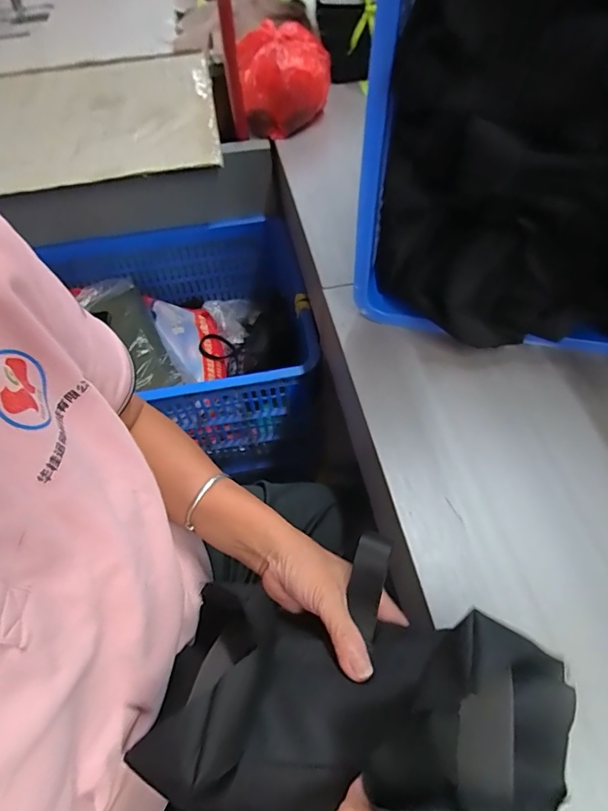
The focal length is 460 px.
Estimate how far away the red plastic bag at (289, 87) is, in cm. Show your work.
Edges: (283, 21), (283, 138)
Real size ≈ 21.6 cm
Size in the image = 138 − 21 = 117 px
Depth = focal length × real size / size in the image = 460 × 21.6 / 117 = 84.9 cm
